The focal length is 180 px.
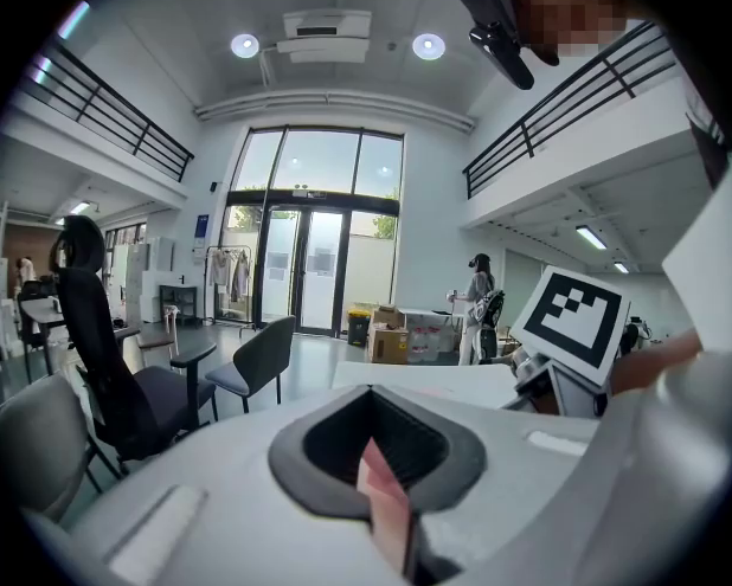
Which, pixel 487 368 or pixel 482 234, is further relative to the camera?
pixel 482 234

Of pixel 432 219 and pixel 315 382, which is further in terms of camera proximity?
pixel 432 219

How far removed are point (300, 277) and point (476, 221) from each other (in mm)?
3171

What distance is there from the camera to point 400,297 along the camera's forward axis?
2947 millimetres

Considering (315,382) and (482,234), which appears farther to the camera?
(482,234)

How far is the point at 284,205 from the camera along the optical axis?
2.94 meters

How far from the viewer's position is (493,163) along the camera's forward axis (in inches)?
87.75

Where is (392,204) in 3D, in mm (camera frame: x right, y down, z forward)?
(483, -1627, 3070)

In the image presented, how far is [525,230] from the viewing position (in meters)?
2.83

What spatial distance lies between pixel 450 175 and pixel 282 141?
343.2 centimetres

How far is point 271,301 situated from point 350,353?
1703 millimetres

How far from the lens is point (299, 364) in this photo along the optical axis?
2.04 meters

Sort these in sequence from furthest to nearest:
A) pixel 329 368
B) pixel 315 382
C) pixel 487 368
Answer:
pixel 329 368 > pixel 315 382 > pixel 487 368

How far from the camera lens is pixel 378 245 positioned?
314.1 cm

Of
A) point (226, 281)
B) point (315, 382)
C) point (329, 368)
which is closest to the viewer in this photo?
point (315, 382)

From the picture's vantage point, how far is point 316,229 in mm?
3047

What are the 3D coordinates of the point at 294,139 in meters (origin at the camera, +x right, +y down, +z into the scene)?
(-1.477, -3.188, 2.910)

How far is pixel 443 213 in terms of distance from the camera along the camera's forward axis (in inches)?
115.69

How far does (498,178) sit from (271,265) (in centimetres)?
411.4

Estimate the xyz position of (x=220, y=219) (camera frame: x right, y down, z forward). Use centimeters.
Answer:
(-274.9, -140.9, 273.9)

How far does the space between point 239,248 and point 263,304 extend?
3.594 feet

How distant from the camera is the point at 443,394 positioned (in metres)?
0.42

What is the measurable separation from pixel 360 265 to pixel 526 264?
3672 mm
